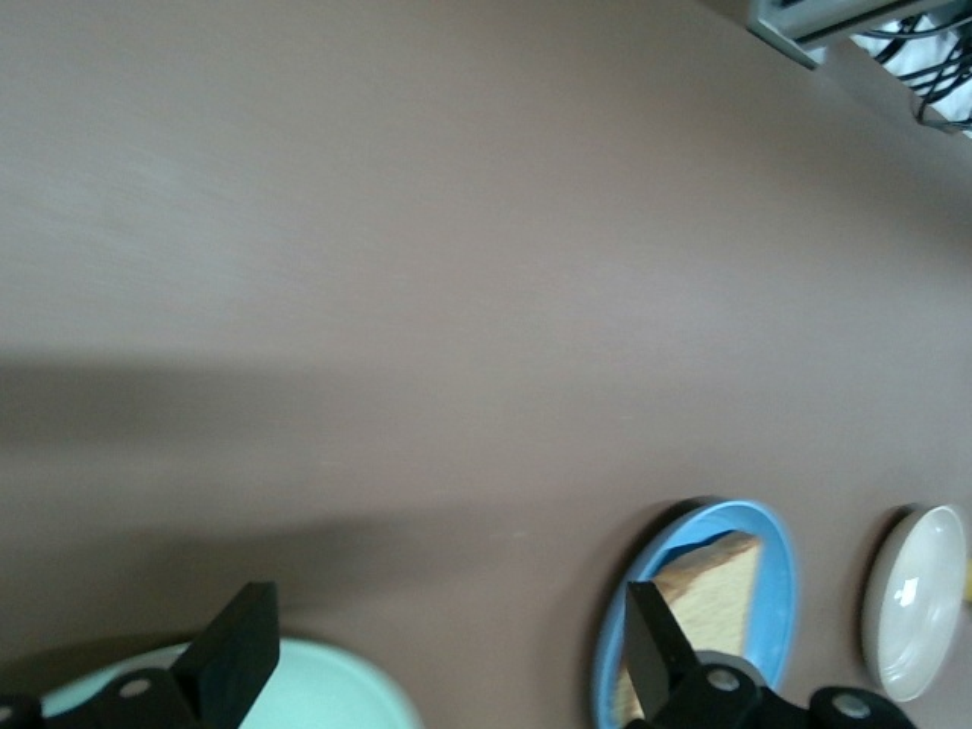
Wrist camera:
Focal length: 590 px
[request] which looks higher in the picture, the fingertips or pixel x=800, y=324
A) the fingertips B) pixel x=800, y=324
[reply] B
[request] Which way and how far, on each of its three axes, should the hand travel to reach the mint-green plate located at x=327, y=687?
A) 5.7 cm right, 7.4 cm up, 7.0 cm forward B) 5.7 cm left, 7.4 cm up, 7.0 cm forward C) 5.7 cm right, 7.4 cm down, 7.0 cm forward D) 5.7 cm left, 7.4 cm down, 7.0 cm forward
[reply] D
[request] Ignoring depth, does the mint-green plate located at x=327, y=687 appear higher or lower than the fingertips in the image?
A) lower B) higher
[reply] A
